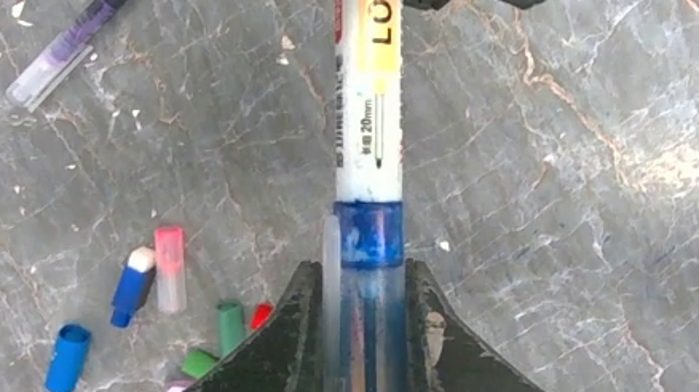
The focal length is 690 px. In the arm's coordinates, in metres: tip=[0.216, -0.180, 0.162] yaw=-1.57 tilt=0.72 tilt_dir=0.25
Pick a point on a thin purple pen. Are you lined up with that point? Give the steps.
Thin purple pen: pixel (88, 27)
Going straight down, the gripper lands at: (444, 165)
Gap right in the picture ≈ -0.155 m
Gap up in the picture ≈ 0.059 m
Picture right, in the arm's axes = (cos(yaw), sin(yaw)) = (cos(-1.57), sin(-1.57)) = (0.001, -1.000)
Picture up, in the arm's axes = (-sin(yaw), cos(yaw)) = (1.000, 0.001)
Move = gap right × picture right + gap up × picture up = -0.155 × (0.001, -1.000) + 0.059 × (1.000, 0.001) = (0.059, 0.155) m
New position = tip + move = (0.216, -0.180) + (0.059, 0.155) = (0.275, -0.025) m
Distance to move = √(0.059² + 0.155²) = 0.166 m
Lined up (within 0.02 m)? 0.166 ≥ 0.02, so no
